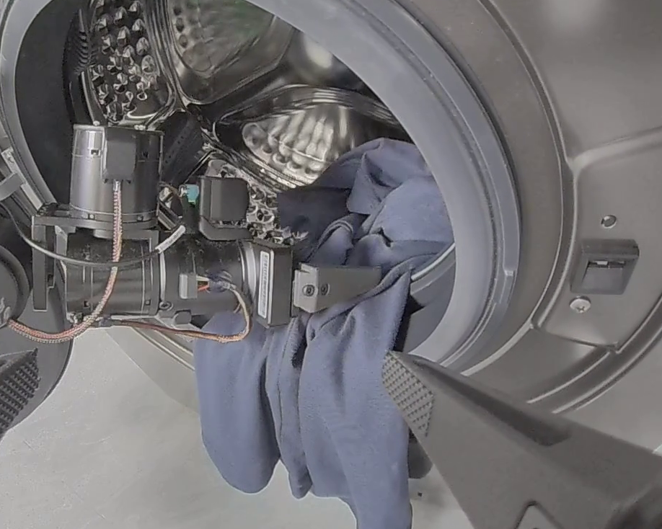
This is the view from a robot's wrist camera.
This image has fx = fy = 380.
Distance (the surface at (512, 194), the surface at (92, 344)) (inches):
34.8
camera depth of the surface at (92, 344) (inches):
29.4
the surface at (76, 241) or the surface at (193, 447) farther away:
surface at (193, 447)
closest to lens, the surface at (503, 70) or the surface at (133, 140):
surface at (503, 70)
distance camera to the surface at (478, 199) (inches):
4.8
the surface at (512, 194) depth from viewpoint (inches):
4.7
